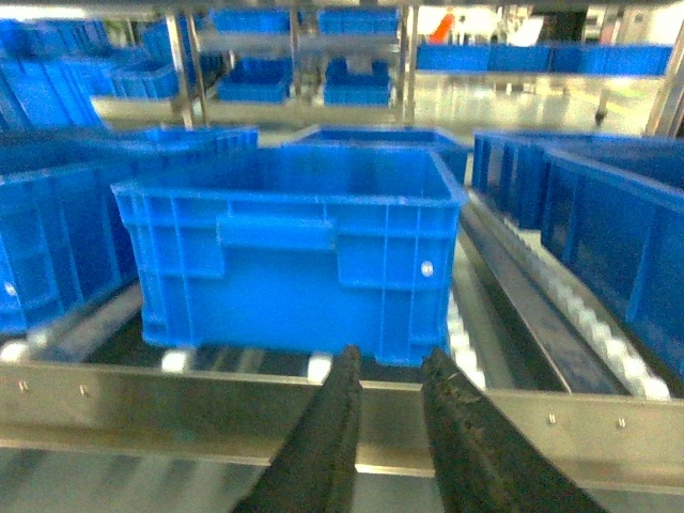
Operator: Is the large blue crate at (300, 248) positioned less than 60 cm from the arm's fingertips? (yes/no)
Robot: yes
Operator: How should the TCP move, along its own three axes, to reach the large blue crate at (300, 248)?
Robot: left 5.4 cm, then down 9.9 cm, then forward 24.4 cm
